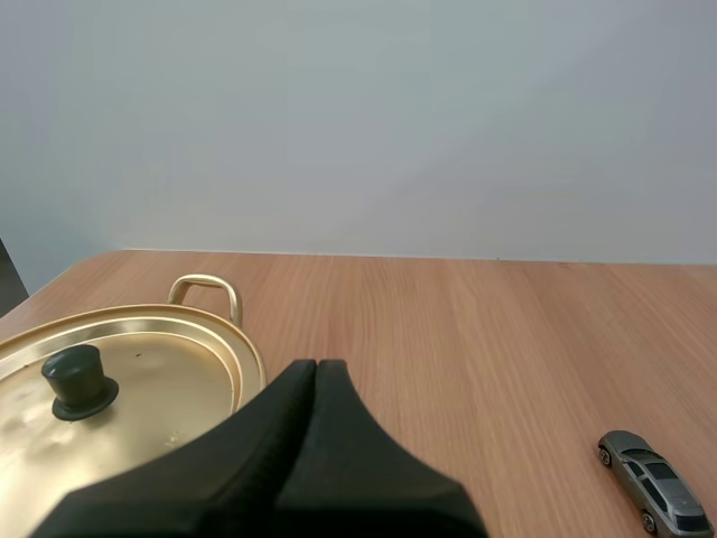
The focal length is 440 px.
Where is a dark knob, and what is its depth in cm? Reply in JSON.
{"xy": [78, 380], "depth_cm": 19.6}
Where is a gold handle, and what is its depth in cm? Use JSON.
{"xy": [206, 298], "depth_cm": 42.2}
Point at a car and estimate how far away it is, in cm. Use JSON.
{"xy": [654, 497], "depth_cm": 22.6}
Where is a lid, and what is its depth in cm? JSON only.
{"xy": [123, 388], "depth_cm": 22.3}
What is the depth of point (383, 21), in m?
0.390
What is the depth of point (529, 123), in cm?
42.9
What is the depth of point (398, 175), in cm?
46.0
